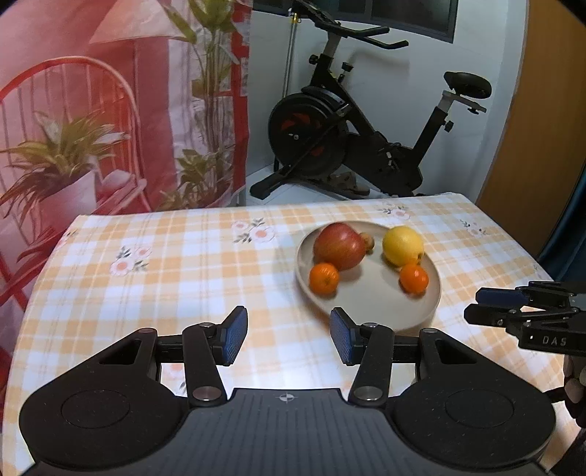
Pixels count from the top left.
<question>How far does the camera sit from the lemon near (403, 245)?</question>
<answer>34 cm</answer>
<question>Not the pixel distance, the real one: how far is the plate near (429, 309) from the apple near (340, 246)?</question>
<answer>14 cm</answer>
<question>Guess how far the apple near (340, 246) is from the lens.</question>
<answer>32 cm</answer>
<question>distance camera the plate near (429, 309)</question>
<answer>29 cm</answer>
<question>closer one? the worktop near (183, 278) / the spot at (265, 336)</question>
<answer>The spot at (265, 336)</answer>
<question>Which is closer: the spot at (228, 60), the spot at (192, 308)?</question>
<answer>The spot at (192, 308)</answer>
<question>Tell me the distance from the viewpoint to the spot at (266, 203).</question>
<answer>140 cm</answer>
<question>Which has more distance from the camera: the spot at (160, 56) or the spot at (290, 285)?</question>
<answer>The spot at (160, 56)</answer>
